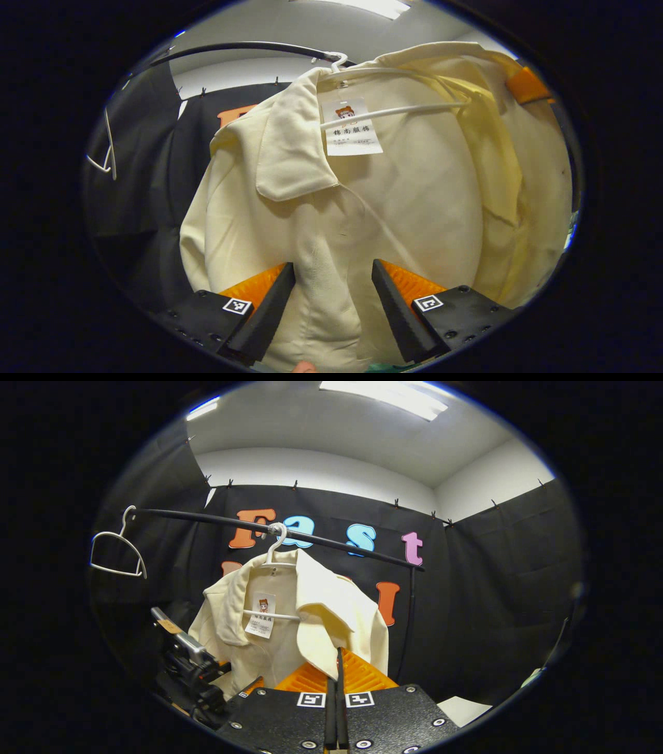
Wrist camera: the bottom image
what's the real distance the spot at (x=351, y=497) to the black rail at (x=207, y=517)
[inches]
41.8
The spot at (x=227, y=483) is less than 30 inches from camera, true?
no
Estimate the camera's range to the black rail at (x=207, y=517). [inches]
10.3
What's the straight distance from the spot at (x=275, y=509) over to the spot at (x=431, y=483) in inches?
91.3
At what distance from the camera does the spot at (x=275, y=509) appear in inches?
40.0
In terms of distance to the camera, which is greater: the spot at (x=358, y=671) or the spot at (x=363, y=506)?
spot at (x=363, y=506)
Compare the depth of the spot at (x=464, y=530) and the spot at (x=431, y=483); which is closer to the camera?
spot at (x=464, y=530)
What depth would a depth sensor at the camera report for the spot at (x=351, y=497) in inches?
43.7
